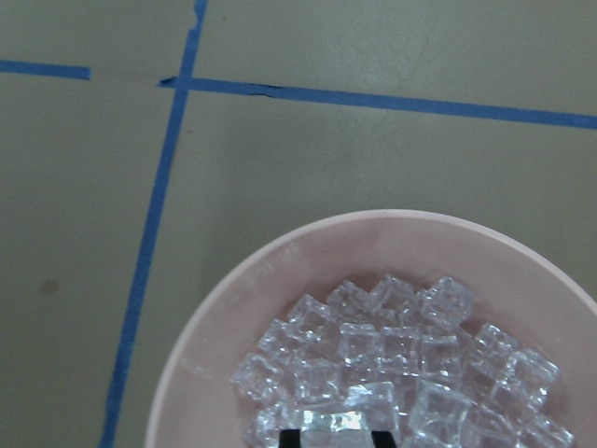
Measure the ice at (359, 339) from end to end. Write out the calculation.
Real size ≈ 2.1 cm
Edge pixels: (359, 324), (359, 363)
Apparent size = 363 - 324 = 39 px
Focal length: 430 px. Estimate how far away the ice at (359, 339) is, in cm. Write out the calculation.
Distance = focal length * real size / apparent size = 430 * 2.1 / 39 = 23.2 cm
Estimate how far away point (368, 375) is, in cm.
22.7
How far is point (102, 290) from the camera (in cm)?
28.3
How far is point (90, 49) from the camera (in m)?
0.328
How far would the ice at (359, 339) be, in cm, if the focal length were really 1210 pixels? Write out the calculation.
Distance = focal length * real size / apparent size = 1210 * 2.1 / 39 = 65.2 cm
